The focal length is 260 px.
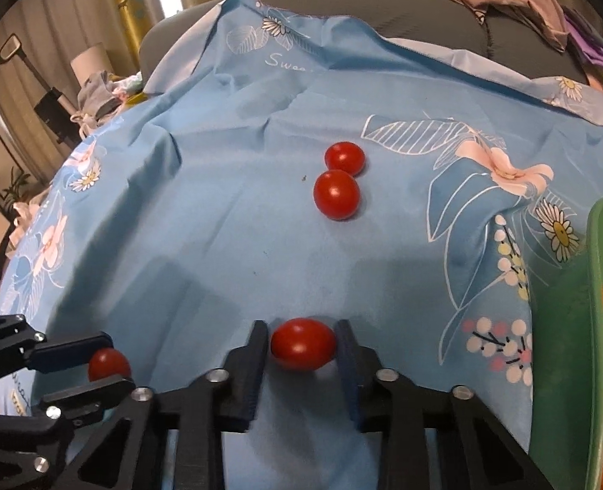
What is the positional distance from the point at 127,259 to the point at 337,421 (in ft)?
0.615

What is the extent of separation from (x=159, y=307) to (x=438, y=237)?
0.604 ft

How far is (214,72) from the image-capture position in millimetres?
360

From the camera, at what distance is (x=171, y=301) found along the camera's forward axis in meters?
0.147

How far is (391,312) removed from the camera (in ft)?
0.416

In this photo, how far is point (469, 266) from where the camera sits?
0.401ft

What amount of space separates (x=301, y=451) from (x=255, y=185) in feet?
0.603

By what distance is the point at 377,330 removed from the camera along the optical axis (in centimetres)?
12.2

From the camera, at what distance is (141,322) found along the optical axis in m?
0.139

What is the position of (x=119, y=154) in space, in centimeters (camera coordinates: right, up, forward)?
(-24.4, 12.7, 26.8)

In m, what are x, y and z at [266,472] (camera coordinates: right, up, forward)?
(-0.016, -0.105, 0.084)

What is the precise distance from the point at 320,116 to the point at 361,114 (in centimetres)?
3.5

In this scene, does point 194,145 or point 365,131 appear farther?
point 194,145

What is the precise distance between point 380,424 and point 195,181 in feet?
0.737

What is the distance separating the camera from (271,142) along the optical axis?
8.25 inches

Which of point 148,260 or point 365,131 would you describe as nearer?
point 148,260

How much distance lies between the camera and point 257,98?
9.18 inches

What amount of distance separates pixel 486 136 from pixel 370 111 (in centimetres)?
12.5

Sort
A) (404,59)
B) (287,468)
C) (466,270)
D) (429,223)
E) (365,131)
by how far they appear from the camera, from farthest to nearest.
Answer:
(404,59), (365,131), (429,223), (466,270), (287,468)

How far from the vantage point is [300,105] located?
0.817 feet

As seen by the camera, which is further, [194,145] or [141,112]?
[141,112]

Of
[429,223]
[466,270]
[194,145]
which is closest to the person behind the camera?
[466,270]

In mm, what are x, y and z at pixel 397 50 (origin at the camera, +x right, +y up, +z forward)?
(161, 332, 320)
